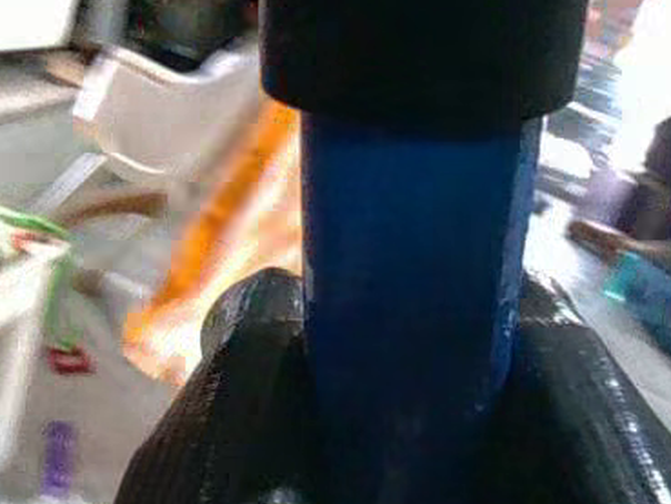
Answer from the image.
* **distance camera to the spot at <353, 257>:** 6.2 cm.
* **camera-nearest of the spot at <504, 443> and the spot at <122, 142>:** The spot at <504, 443>.
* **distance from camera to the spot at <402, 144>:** 5.8 cm.
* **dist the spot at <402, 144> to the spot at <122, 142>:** 105.1 cm.
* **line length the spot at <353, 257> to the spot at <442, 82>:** 1.6 cm.
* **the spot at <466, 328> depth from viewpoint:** 6.4 cm.
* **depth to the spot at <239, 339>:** 7.3 cm.
